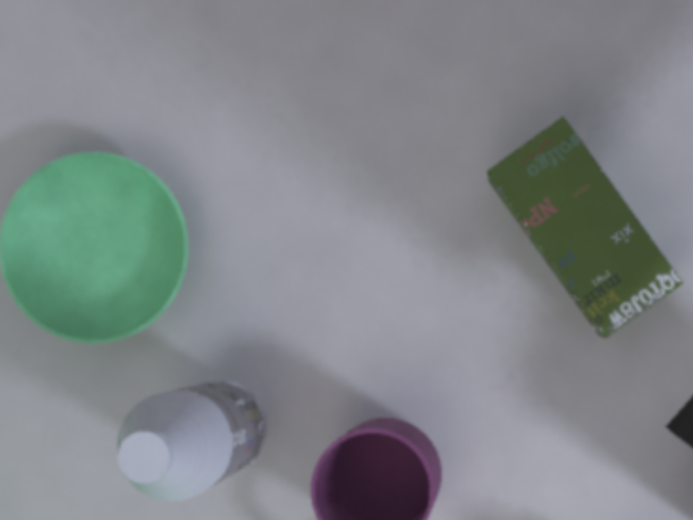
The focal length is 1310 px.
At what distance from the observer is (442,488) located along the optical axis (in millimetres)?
948

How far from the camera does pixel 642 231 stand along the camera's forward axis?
860 mm

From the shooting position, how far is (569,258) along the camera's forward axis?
86.6 centimetres

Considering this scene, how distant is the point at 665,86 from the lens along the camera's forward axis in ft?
3.083

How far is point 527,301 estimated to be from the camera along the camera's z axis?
3.103 ft

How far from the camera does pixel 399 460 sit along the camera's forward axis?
3.113ft

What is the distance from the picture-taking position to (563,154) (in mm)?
869

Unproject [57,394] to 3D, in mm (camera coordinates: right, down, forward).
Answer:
(-212, 100, 987)

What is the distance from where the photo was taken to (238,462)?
2.902ft

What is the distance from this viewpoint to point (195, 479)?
813 millimetres
